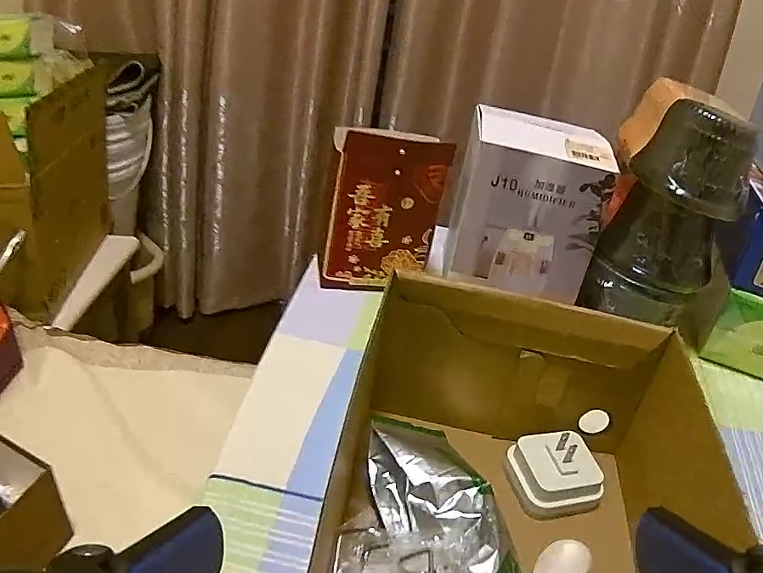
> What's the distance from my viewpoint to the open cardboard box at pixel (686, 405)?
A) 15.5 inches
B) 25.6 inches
A) 15.5 inches
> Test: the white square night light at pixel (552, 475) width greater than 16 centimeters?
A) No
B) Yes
A) No
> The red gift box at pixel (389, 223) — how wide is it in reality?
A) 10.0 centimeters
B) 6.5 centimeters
A) 10.0 centimeters
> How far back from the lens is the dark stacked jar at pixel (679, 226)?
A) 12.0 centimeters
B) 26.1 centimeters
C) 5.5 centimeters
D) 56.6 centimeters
D) 56.6 centimeters
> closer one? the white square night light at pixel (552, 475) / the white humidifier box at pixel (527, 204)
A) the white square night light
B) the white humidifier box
A) the white square night light
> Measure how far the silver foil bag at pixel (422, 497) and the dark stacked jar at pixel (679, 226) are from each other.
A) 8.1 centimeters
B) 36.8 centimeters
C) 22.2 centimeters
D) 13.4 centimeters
B) 36.8 centimeters
